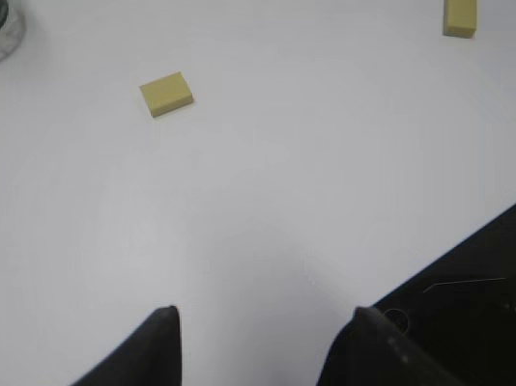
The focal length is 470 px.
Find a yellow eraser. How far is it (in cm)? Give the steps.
Location: (166, 94)
Edge pixels: (146, 102), (188, 86)
Apparent size = sqrt((188 - 146)**2 + (102 - 86)**2) = 45 px
True size ~ 3.1 cm
Distance = focal length * true size / apparent size = 470 * 3.1 / 45 = 32.4 cm
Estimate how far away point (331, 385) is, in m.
0.291
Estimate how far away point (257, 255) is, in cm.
31.3
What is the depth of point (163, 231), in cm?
31.7
